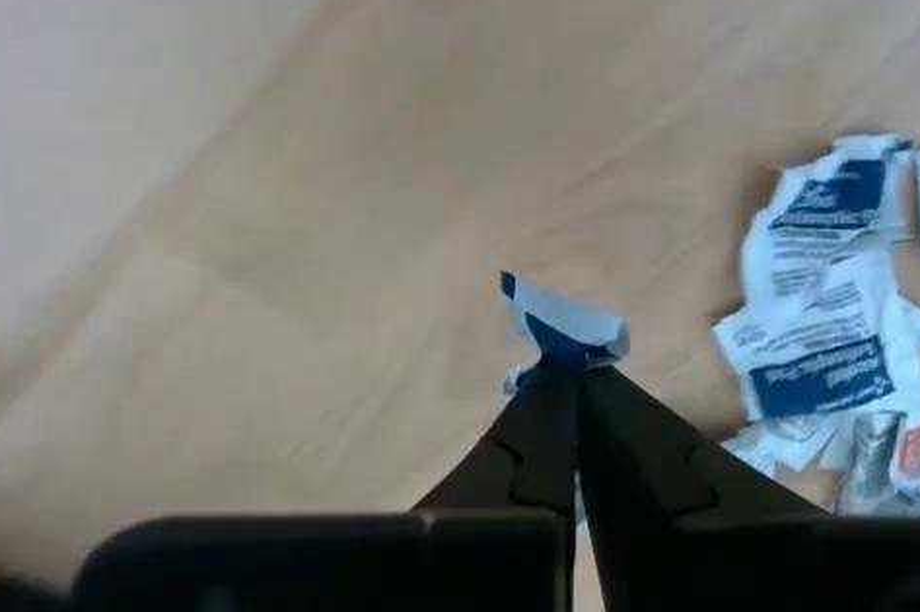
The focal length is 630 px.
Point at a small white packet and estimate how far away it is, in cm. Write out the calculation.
Pixel: (823, 360)
Endpoints: (739, 380), (907, 323)
Apparent size = √((907 − 739)² + (380 − 323)²) = 177 px
Real size ≈ 4.8 cm
Depth = focal length × real size / apparent size = 630 × 4.8 / 177 = 17.1 cm
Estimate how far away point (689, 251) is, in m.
0.158
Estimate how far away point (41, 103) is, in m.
0.126
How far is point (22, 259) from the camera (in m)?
0.140
